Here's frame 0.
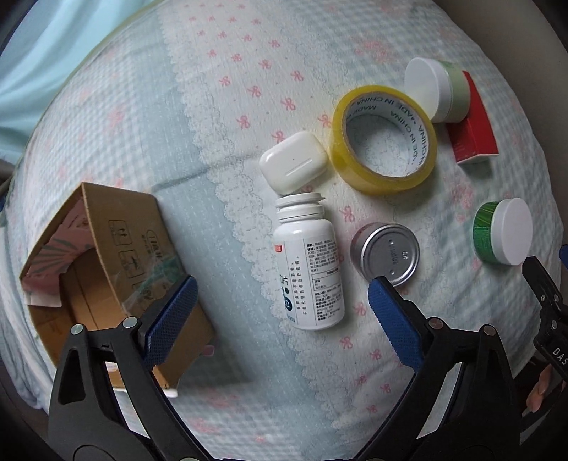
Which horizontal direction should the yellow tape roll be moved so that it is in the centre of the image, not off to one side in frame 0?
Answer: left
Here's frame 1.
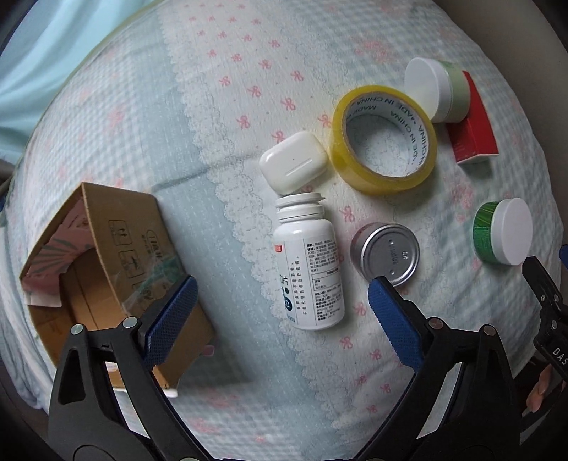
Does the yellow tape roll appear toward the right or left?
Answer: right
